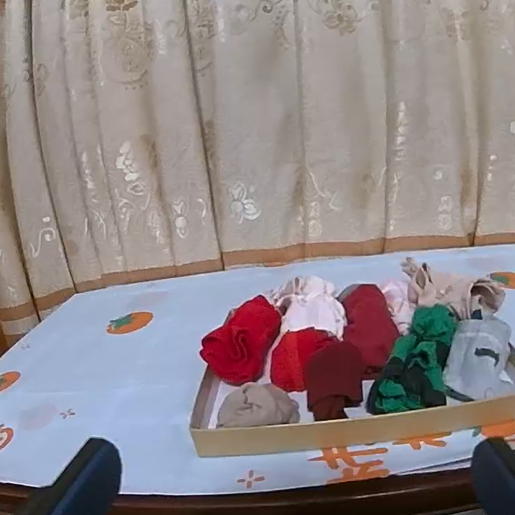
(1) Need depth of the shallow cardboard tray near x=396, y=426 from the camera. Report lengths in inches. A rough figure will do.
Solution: About 13 in.
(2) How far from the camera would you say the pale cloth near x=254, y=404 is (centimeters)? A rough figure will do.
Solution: Around 33 cm.
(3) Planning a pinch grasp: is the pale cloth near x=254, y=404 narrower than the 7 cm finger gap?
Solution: Yes
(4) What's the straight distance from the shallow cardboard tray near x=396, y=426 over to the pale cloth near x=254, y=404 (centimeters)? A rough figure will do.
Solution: About 12 cm.
